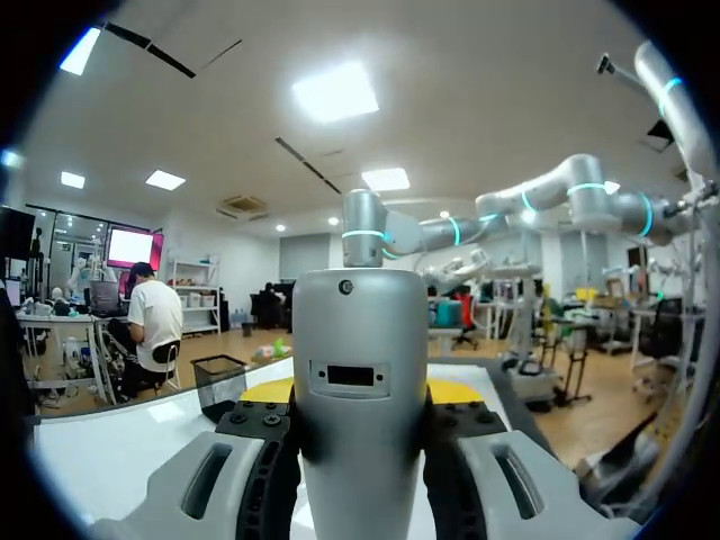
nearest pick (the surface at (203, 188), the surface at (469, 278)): surface at (469, 278)
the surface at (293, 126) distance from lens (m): 2.0
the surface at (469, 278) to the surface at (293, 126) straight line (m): 2.2
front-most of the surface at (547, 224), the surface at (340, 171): surface at (340, 171)
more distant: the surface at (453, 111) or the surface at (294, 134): surface at (294, 134)
